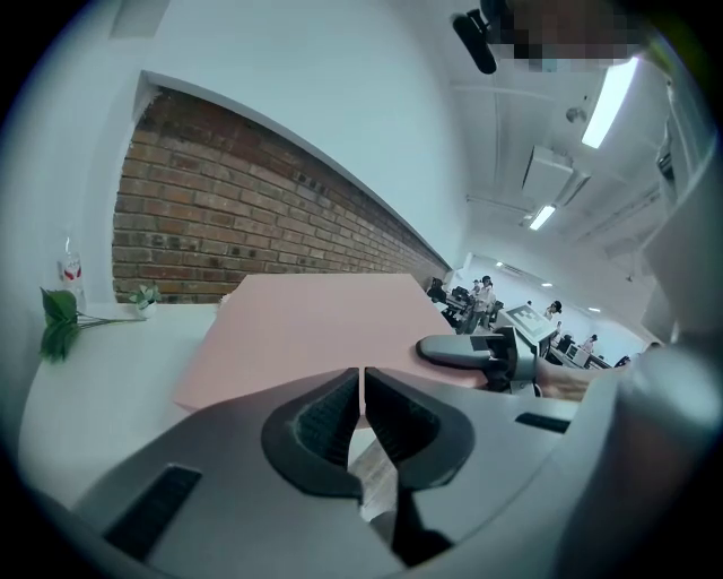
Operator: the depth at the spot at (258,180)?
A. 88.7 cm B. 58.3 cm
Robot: B. 58.3 cm
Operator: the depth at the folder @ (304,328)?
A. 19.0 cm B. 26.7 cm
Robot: A. 19.0 cm
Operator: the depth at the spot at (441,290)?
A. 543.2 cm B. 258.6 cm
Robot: B. 258.6 cm
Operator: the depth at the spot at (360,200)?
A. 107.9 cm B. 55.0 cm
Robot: A. 107.9 cm
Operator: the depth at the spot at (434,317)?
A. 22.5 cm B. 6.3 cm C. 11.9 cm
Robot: A. 22.5 cm
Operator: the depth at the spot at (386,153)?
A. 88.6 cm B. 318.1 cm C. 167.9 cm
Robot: A. 88.6 cm
